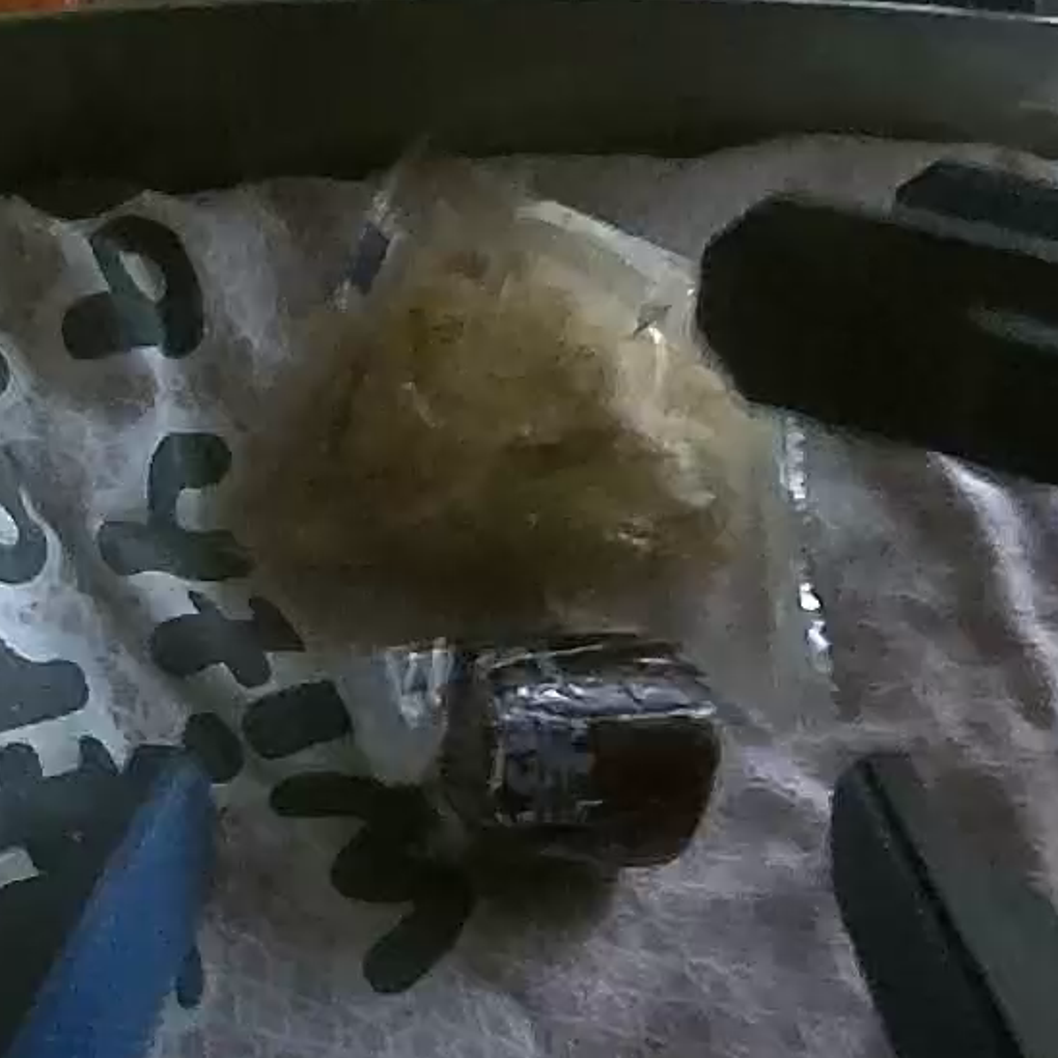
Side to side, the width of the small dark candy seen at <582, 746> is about 3.0 centimetres.
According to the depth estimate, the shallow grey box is 14.3 centimetres from the camera.
